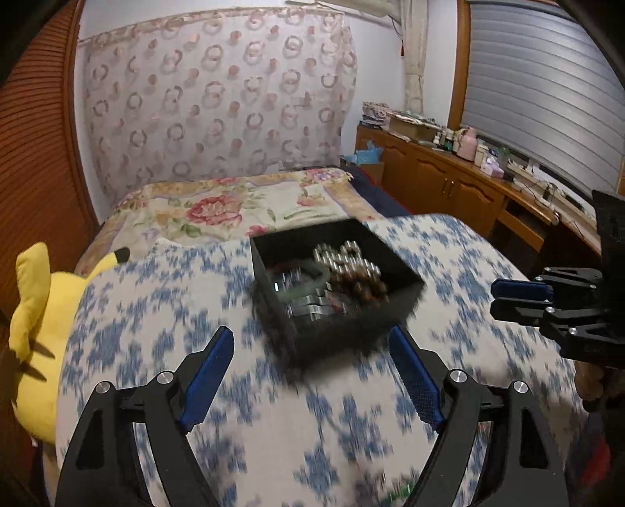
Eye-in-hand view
1. is the camera less than 100 mm away from the spot at [209, 263]
no
2. is the camera less than 44 mm away from the spot at [414, 343]
no
3. is the camera less than 560 mm away from the spot at [237, 80]
no
4. is the camera less than 1400 mm away from the spot at [330, 167]
no
5. is the camera less than 100 mm away from the spot at [484, 325]
no
6. is the camera less than 90 mm away from the spot at [263, 358]
no
7. Less than 2500 mm between the lens and the spot at [143, 112]?
yes
8. What's the 3D distance the spot at [414, 343] to the spot at [484, 325]?
roughly 216 mm
